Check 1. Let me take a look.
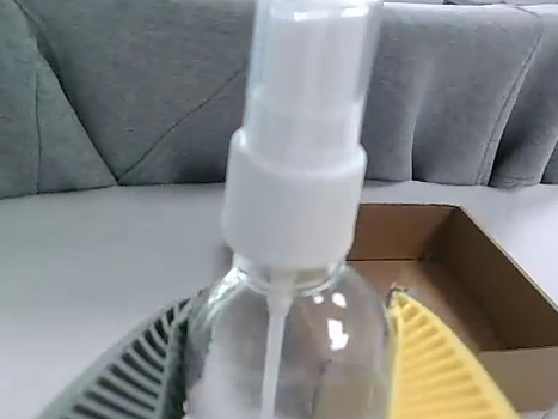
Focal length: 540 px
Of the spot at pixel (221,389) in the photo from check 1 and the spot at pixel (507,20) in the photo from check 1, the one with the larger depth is the spot at pixel (507,20) in the photo from check 1.
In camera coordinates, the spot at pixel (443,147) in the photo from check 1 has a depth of 517 millimetres.
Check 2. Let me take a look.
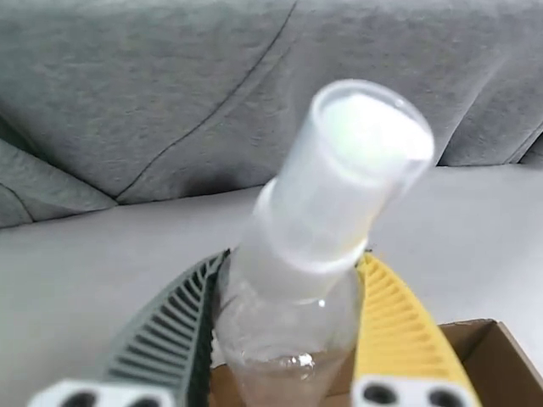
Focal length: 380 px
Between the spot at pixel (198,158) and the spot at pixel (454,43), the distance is 180 millimetres.
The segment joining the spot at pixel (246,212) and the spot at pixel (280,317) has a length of 238 millimetres.
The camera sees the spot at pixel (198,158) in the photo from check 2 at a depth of 276 millimetres.
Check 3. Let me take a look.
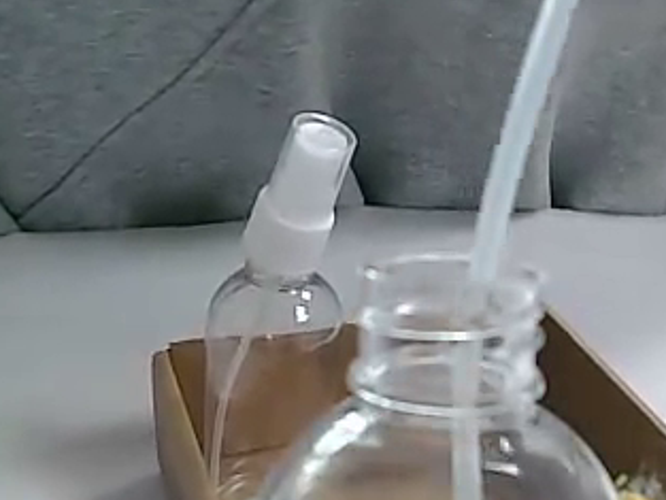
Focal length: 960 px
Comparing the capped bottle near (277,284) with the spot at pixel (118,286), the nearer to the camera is the capped bottle near (277,284).
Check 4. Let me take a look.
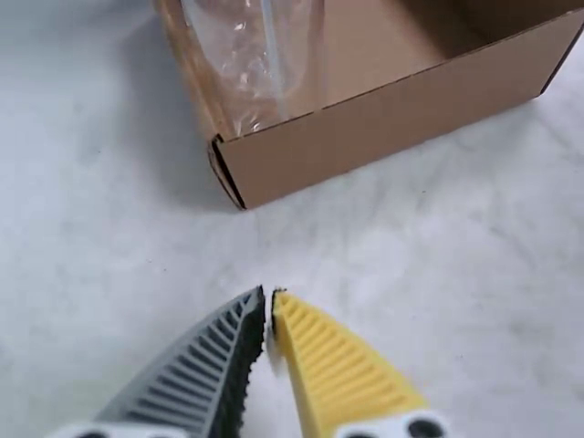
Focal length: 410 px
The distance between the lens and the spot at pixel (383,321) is 166 millimetres.
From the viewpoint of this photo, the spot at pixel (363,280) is 175 millimetres away.
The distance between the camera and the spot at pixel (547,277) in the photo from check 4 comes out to 164 millimetres.
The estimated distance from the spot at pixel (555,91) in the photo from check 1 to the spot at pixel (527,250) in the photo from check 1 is 154 millimetres.
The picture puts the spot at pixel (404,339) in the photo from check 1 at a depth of 102 millimetres.
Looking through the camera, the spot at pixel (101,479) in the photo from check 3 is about 343 millimetres away.
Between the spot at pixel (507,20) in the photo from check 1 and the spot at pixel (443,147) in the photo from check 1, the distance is 122 millimetres.
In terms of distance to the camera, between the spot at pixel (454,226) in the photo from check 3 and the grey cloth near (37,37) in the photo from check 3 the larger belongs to the spot at pixel (454,226) in the photo from check 3.
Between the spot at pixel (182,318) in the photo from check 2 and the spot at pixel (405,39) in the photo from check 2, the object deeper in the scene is the spot at pixel (405,39) in the photo from check 2.
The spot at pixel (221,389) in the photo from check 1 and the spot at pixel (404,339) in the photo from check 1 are 36 millimetres apart.
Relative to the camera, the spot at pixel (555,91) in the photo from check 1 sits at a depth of 491 millimetres.
